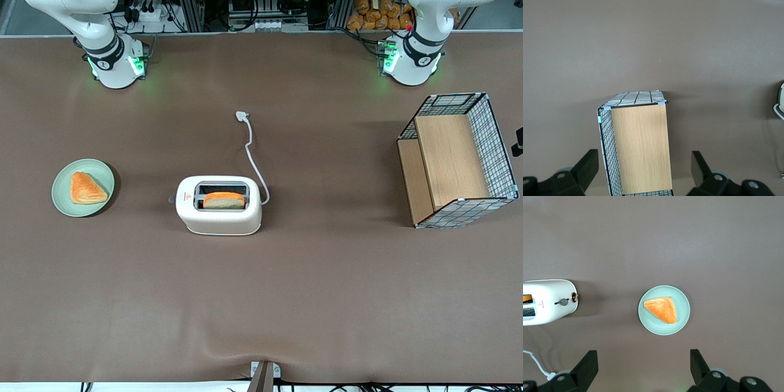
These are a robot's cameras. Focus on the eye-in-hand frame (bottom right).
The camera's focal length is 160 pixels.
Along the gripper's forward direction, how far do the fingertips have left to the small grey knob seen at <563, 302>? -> 34.3 centimeters in the pointing direction.
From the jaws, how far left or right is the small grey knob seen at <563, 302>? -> 28.7 centimeters to the left.
